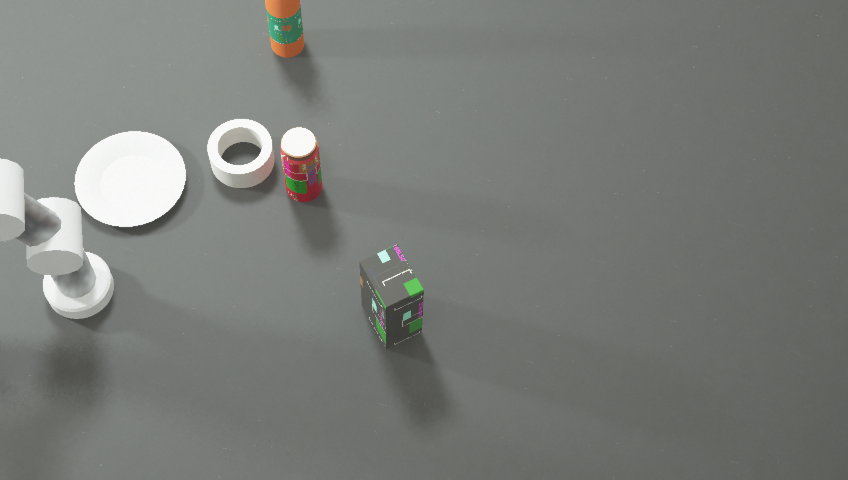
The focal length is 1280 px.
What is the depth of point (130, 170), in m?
2.194
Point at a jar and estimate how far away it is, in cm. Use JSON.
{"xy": [301, 164], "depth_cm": 206.1}
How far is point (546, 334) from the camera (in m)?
2.075
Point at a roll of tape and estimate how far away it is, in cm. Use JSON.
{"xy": [237, 135], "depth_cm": 220.9}
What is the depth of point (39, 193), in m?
2.174
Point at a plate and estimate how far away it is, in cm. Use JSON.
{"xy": [130, 179], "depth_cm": 218.6}
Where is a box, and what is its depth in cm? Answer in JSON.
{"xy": [391, 296], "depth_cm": 192.2}
